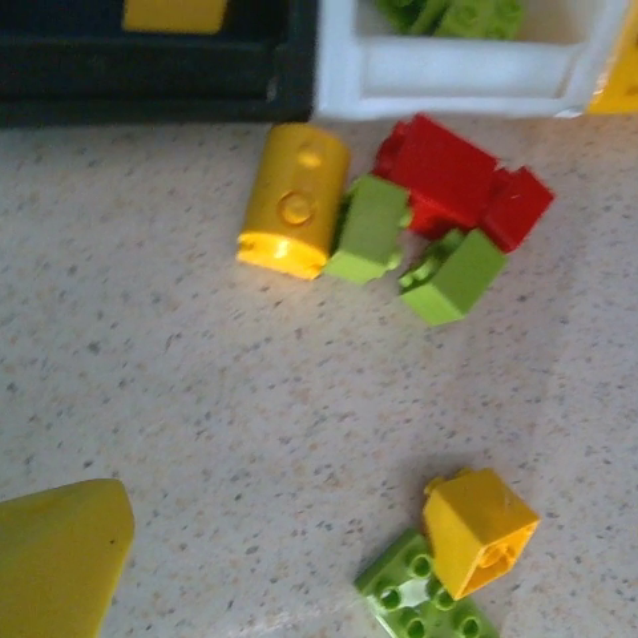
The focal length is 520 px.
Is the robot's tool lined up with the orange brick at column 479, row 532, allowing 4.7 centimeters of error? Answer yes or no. no
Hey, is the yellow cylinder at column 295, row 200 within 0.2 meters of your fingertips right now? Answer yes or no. yes
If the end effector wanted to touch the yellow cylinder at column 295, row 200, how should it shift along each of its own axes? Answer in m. left by 0.031, up by 0.028, forward by 0.109
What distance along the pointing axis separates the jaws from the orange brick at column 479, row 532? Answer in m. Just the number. 0.060
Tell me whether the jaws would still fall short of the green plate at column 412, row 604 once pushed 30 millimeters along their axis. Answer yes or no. yes
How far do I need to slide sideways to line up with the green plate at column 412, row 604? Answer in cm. right by 1.1
